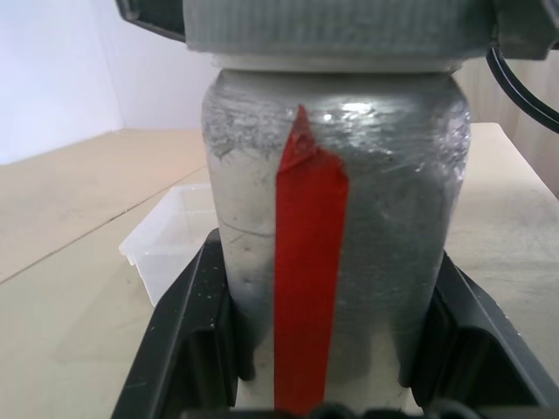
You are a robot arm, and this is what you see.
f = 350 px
Guess how far the point at (x=30, y=256) is from the lens.
(A) 28.8 centimetres (B) 16.9 centimetres
A
Give me the range from the camera to the point at (x=507, y=217).
(A) 7.6 centimetres (B) 53.9 centimetres (C) 14.6 centimetres (D) 28.0 centimetres
D
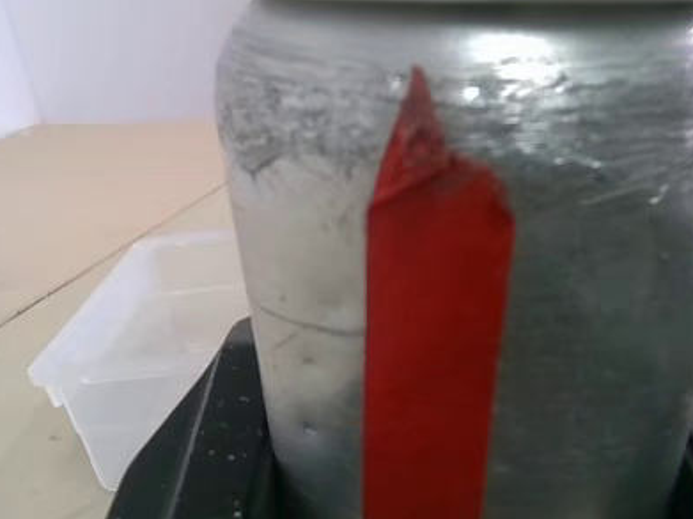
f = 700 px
Guess how far the point at (x=202, y=452) is from the lens.
(A) 6.4 centimetres (B) 27.7 centimetres (C) 10.4 centimetres (D) 17.0 centimetres
A
Give me the range from the camera to the point at (x=532, y=493).
(A) 5.8 centimetres (B) 10.8 centimetres (C) 20.2 centimetres
A
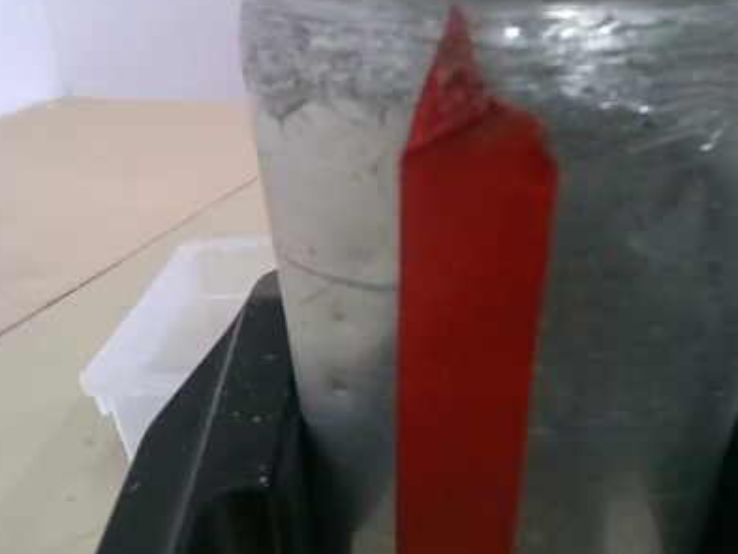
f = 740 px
Guess how far the point at (x=91, y=263) is from the lens.
(A) 19.5 centimetres (B) 162.9 centimetres (C) 80.3 centimetres (D) 39.6 centimetres
D
Give me the range from the camera to the point at (x=500, y=203).
(A) 11.0 centimetres (B) 1.7 centimetres (C) 3.2 centimetres (D) 6.0 centimetres
D
